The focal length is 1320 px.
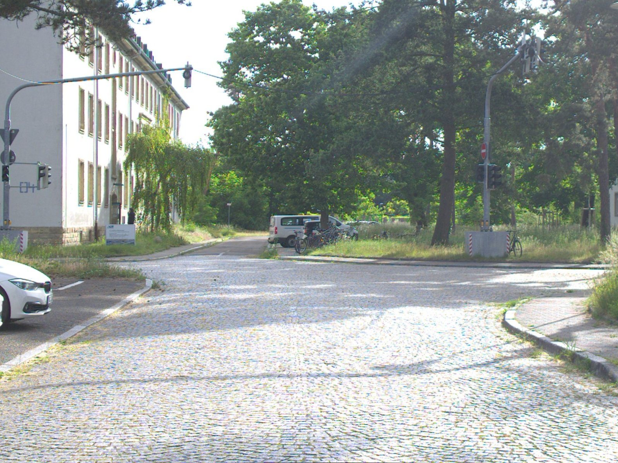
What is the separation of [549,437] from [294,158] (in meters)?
56.9

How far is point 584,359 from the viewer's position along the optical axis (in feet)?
47.6

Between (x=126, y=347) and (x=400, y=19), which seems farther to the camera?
(x=400, y=19)

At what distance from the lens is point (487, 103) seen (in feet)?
165

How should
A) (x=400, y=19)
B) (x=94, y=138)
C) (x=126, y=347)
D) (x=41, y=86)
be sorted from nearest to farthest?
(x=126, y=347) < (x=400, y=19) < (x=41, y=86) < (x=94, y=138)

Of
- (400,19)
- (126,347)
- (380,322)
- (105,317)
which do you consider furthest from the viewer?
(400,19)

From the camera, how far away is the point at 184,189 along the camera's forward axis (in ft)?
254

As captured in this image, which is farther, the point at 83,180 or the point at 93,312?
the point at 83,180

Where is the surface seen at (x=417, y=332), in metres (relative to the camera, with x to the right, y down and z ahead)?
(1.52, 1.40, 18.53)

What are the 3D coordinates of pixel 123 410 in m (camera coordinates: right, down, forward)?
(-1.51, 1.45, 10.82)

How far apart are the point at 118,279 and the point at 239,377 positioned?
17.8m

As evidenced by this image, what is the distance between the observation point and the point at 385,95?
180 ft

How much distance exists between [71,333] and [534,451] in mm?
10752

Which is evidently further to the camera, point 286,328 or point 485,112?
point 485,112

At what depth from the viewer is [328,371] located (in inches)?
533

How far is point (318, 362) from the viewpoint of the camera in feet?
47.0

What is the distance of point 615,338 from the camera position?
1675 centimetres

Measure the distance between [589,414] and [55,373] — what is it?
5.95m

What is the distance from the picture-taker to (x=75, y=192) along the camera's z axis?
58739 millimetres

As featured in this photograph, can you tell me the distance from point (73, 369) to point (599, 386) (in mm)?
5543

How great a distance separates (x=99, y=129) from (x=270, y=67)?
9.48 meters

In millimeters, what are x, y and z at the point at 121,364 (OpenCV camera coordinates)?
(-2019, 1430, 14288)

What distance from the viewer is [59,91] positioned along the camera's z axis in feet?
192
